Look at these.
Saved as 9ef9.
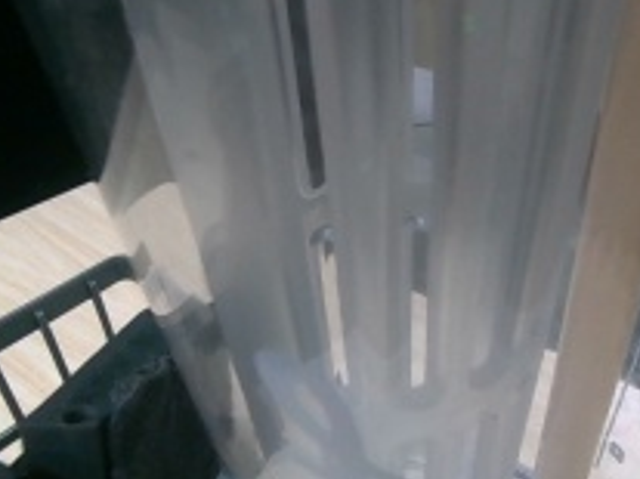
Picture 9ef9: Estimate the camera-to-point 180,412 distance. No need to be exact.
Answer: 8 cm
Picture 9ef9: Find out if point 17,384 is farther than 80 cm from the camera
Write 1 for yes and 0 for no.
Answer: 0
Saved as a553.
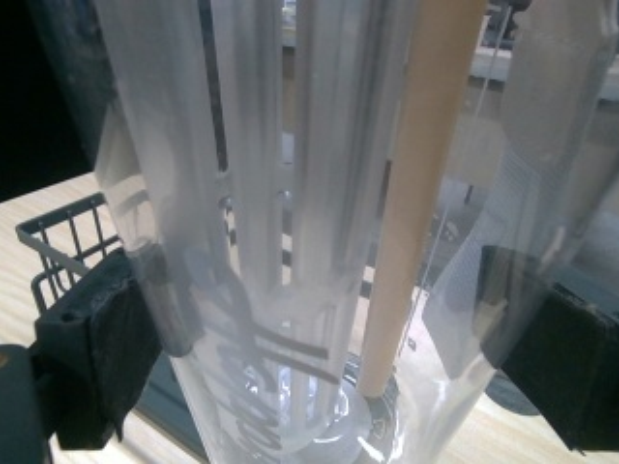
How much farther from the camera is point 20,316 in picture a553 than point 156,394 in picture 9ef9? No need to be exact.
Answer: 25 cm
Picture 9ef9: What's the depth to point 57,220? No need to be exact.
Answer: 50 cm
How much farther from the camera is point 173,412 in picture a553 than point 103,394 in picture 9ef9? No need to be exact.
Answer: 18 cm
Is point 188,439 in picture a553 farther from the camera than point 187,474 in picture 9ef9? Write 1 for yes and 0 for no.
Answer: 1
